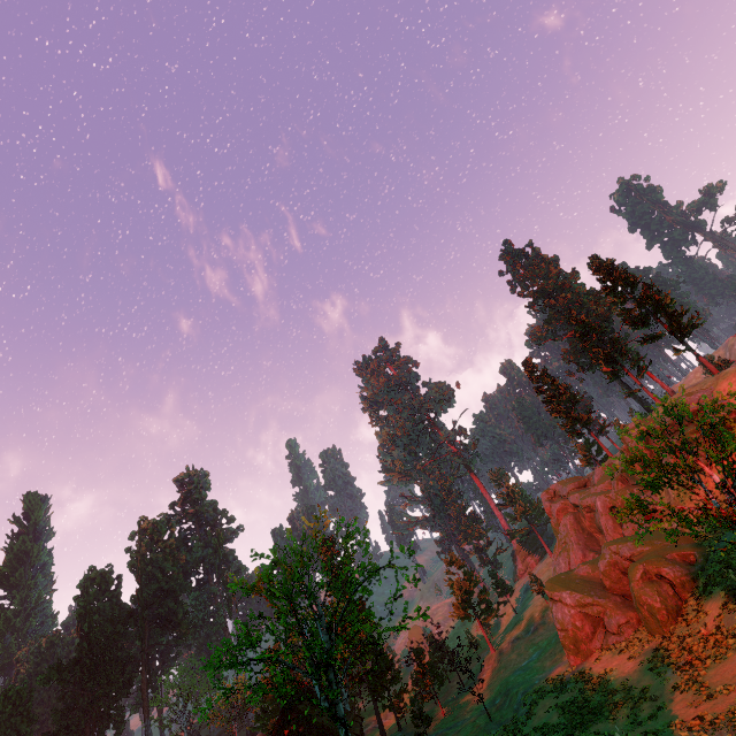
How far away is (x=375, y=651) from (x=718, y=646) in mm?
36487

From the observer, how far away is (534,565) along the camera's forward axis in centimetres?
6794

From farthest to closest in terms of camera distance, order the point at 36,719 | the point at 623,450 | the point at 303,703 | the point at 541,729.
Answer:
1. the point at 36,719
2. the point at 623,450
3. the point at 303,703
4. the point at 541,729

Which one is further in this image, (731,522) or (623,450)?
(623,450)

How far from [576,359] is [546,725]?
2117 inches

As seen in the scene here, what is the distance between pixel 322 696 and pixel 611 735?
14.5m

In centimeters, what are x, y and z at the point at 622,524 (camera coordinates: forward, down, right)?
(3584, 1529, 2481)

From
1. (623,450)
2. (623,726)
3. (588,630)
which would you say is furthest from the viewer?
(623,450)

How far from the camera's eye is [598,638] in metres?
28.2

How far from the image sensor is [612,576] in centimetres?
2888

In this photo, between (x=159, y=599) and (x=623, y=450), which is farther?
(x=159, y=599)

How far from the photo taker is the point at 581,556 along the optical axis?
38.3m

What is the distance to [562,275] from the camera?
62781mm

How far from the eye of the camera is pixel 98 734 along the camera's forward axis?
5878 centimetres

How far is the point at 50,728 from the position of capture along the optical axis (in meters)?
68.5

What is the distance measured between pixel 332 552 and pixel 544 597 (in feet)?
97.8

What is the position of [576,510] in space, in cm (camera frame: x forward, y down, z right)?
(4447, 1716, 2522)

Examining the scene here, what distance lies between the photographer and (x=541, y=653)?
35.2 meters

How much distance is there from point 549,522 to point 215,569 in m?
69.9

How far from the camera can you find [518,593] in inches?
2493

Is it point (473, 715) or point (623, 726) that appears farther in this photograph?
point (473, 715)

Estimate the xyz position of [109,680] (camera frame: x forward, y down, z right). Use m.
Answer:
(58.06, 49.26, -40.73)

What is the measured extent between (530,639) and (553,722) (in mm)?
20415
